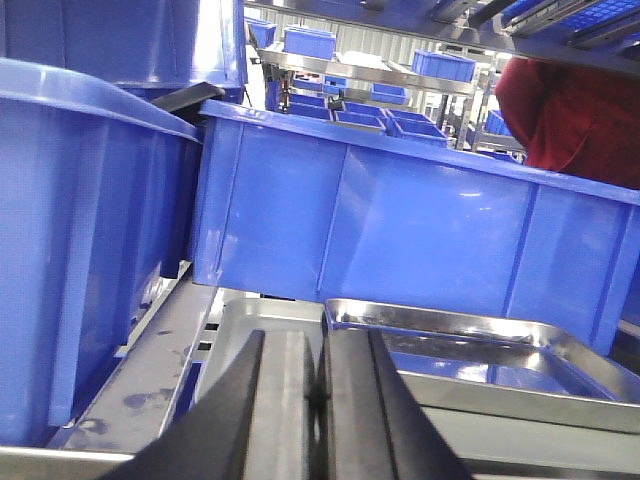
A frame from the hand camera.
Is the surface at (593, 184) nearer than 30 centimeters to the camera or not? no
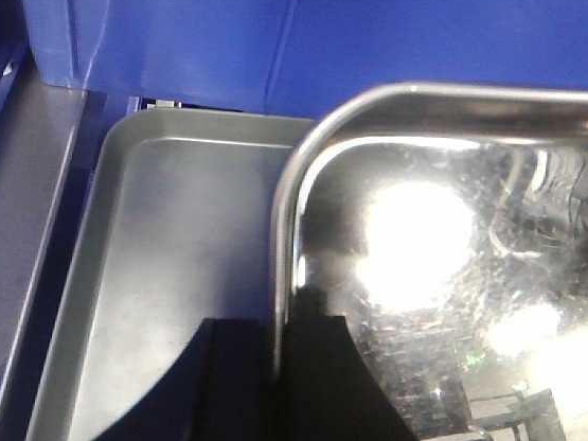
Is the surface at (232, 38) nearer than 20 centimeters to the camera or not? no
